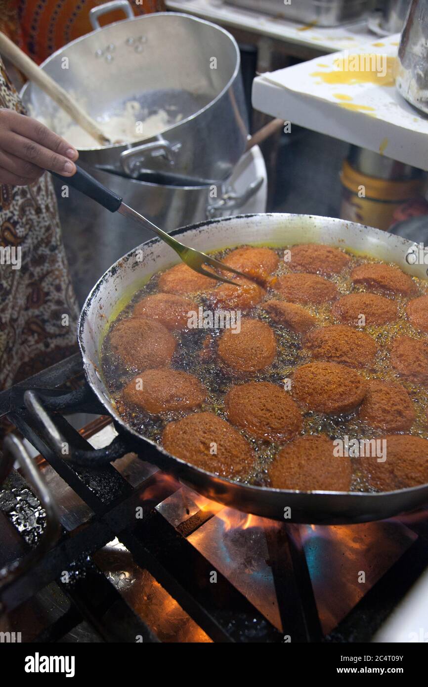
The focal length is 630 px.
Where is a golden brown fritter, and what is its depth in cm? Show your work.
Position in the image: (209, 445)
Edge pixels: (165, 426), (253, 463)
Size in the image = sqrt((253 - 165)^2 + (463 - 426)^2) = 95 px
Physical size: about 9.1 cm
Distance = focal length * physical size / size in the image = 630 * 9.1 / 95 = 60.3 cm
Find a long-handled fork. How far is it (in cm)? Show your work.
Position in the image: (126, 211)
Edge pixels: (52, 172), (236, 283)
Size in the image = sqrt((236 - 52)^2 + (283 - 172)^2) = 215 px
Physical size: about 23.3 cm
Distance = focal length * physical size / size in the image = 630 * 23.3 / 215 = 68.3 cm
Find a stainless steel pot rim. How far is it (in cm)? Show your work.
Position in the image: (149, 18)
Edge pixels: (42, 67), (239, 63)
Size in the image = sqrt((239 - 42)^2 + (67 - 63)^2) = 197 px
Physical size: about 34.3 cm
Distance = focal length * physical size / size in the image = 630 * 34.3 / 197 = 109.7 cm
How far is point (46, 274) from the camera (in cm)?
93.8
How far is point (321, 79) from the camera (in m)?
0.850
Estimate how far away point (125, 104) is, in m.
1.208
